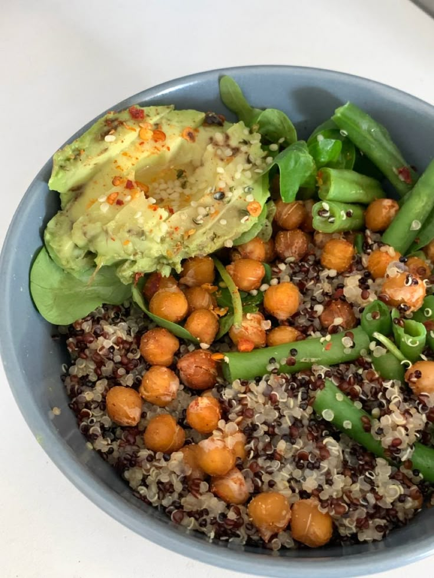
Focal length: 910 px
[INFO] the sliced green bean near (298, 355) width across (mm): 8
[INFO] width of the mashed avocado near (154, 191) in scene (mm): 48
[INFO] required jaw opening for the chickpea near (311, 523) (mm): 11
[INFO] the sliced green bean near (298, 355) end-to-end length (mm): 41
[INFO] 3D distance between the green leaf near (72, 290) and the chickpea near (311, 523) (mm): 95
